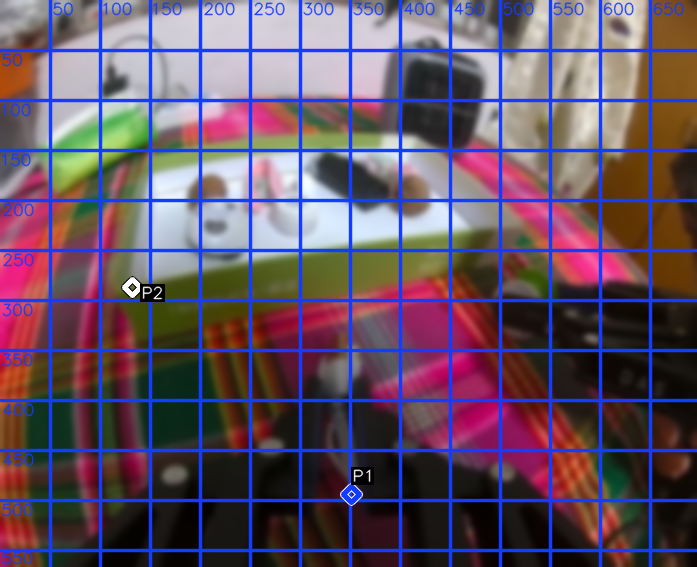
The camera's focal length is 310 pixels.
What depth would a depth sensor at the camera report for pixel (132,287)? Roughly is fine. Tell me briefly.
0.10 metres or so.

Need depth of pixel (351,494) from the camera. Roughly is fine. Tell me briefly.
Looks like 0.10 metres.

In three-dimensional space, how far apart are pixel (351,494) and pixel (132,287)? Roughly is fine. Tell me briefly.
Estimated: 0.12 metres.

